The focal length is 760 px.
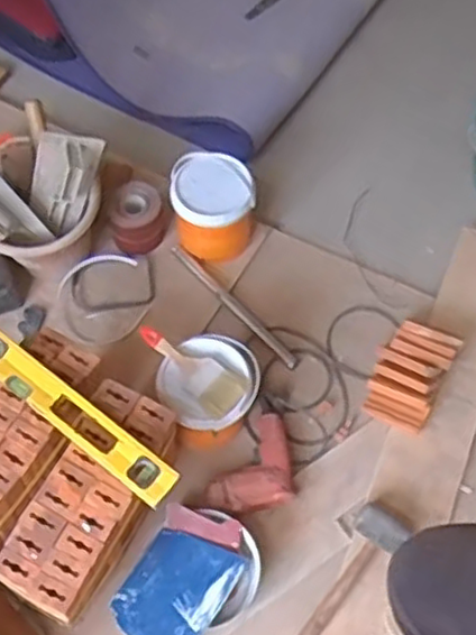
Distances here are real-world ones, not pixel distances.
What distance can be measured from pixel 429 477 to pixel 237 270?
0.534m

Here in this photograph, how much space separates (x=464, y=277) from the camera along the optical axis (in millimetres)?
1531

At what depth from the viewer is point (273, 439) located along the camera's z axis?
137.8 centimetres

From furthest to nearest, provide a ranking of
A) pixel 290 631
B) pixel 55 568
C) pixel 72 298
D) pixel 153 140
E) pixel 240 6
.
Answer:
1. pixel 240 6
2. pixel 153 140
3. pixel 72 298
4. pixel 290 631
5. pixel 55 568

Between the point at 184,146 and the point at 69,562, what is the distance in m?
0.982

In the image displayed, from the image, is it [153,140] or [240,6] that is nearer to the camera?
[153,140]

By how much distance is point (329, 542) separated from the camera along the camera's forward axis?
1305 mm

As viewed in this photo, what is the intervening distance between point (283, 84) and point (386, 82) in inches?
10.85

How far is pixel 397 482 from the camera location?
54.00 inches

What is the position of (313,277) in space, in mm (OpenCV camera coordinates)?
(150, -78, 1540)

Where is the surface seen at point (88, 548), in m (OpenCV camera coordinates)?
(-0.215, 0.331, 1.068)

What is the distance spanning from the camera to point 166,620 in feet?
3.752

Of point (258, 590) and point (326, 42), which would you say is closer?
point (258, 590)

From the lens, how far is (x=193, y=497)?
4.330 feet

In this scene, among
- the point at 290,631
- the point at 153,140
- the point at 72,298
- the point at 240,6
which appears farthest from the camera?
the point at 240,6

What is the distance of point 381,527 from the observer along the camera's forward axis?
1273 mm

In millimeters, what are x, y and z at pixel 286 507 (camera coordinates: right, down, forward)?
(84, 328, 1302)

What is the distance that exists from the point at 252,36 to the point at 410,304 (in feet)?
2.620

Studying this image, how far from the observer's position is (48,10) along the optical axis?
1.699m

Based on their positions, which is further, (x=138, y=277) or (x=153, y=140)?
(x=153, y=140)

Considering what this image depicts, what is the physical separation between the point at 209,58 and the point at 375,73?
0.435m

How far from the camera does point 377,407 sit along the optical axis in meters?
1.404

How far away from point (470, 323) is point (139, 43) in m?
0.954
